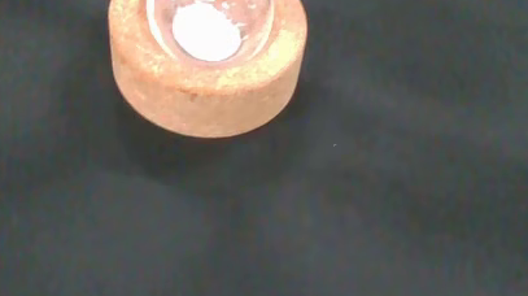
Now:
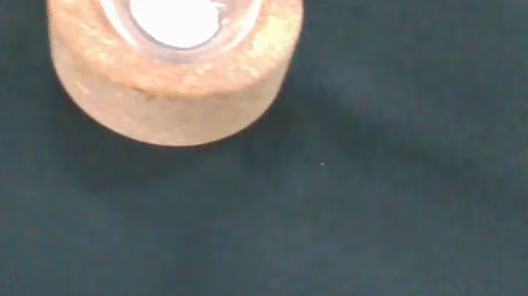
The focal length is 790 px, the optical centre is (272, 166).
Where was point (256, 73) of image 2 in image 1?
[273, 73]
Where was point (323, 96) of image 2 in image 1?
[331, 94]
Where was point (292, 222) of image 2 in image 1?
[313, 192]
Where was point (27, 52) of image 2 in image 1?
[93, 76]
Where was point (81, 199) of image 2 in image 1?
[143, 183]
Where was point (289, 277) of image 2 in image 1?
[314, 233]
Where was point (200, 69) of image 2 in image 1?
[230, 73]
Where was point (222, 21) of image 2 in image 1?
[243, 37]
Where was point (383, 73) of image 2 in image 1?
[379, 73]
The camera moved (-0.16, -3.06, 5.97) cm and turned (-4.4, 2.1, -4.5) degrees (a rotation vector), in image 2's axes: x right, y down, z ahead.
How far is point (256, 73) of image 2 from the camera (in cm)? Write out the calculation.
Same point in image 1: (273, 73)
Lens distortion: small
Without the rotation = (273, 73) rotated by (4.4, -2.1, 4.5) degrees = (254, 10)
Disparity in y = 10 − 73 = -63 px
Pixels from centre = 10 − 166 = -156 px
Depth = (focal length × move down − pixels from centre × move ahead) ÷ disparity = (790 × (-3.06) − (-156) × 5.97) ÷ (-63) = (-2417.4 − (-931.32)) ÷ (-63) = -1486.08 ÷ (-63) = 23.6 cm
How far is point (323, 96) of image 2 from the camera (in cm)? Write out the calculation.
Same point in image 1: (331, 94)
Lens distortion: small
Without the rotation = (331, 94) rotated by (4.4, -2.1, 4.5) degrees = (310, 36)
Disparity in y = 36 − 96 = -60 px
Pixels from centre = 36 − 166 = -130 px
Depth = (focal length × move down − pixels from centre × move ahead) ÷ disparity = (790 × (-3.06) − (-130) × 5.97) ÷ (-60) = (-2417.4 − (-776.1)) ÷ (-60) = -1641.3 ÷ (-60) = 27.4 cm
